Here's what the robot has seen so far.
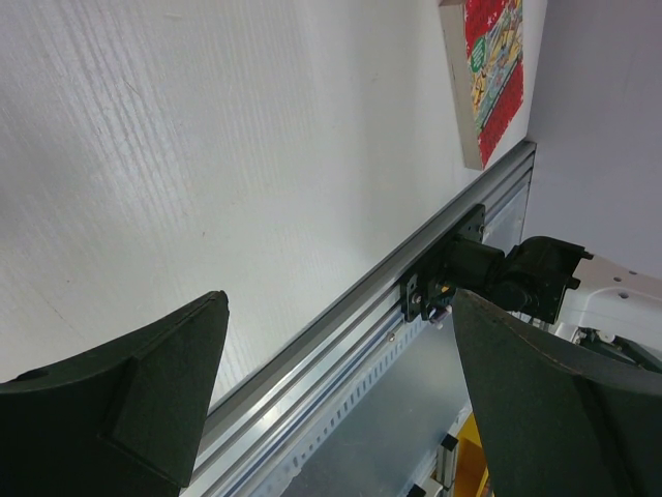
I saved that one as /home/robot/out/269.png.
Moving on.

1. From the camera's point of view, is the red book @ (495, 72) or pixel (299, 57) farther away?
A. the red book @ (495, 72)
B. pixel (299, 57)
A
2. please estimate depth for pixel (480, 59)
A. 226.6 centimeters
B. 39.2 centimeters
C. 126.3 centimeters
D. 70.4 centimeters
B
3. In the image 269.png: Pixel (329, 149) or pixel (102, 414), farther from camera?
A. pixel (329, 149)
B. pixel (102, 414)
A
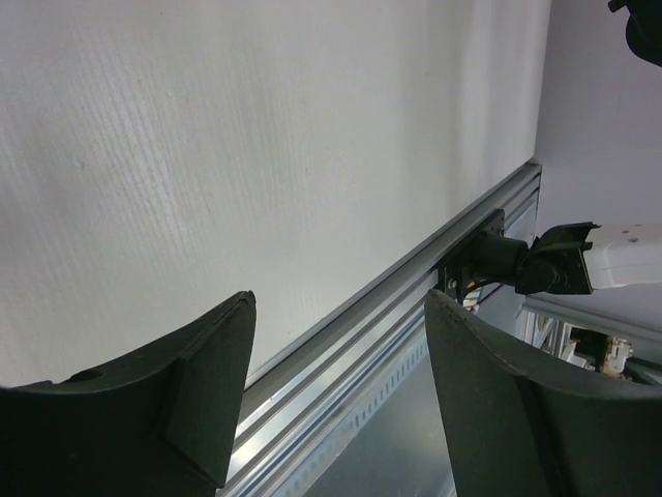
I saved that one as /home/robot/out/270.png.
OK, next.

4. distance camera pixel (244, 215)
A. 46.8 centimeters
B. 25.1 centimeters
B
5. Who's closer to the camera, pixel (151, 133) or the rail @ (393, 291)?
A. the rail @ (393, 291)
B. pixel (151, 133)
B
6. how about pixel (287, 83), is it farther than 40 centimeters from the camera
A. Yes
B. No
B
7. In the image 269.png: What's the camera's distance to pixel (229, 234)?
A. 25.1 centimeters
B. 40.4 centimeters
A
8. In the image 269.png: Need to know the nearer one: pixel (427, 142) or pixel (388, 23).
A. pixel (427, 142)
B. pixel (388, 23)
B
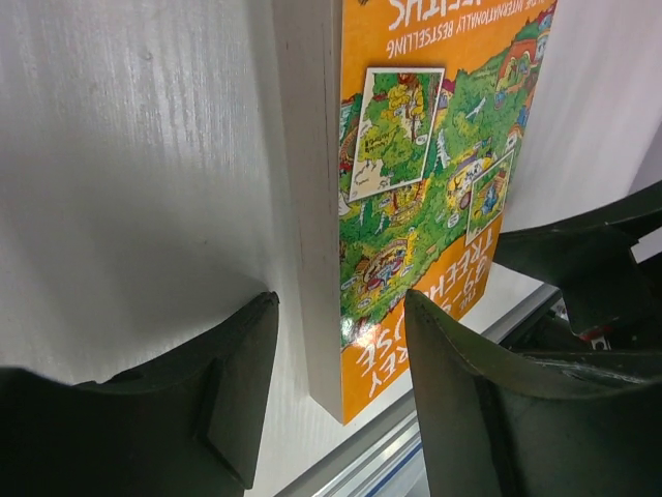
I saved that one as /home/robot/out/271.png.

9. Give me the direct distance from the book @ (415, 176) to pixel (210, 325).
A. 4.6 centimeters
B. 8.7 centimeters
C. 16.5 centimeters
B
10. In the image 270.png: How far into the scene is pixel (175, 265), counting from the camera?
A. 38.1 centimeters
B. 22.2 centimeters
B
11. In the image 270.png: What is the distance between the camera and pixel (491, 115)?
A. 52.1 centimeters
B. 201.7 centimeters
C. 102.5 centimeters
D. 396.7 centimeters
A
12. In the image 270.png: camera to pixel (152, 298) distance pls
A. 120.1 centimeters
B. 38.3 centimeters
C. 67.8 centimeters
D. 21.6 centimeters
D
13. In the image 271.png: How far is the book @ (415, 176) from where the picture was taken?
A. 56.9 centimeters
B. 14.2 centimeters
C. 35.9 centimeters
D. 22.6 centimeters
B
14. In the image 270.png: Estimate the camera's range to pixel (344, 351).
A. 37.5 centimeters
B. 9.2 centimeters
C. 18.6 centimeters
A
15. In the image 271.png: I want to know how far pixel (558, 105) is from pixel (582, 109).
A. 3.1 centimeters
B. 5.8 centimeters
B
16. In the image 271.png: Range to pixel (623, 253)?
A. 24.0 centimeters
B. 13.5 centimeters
A
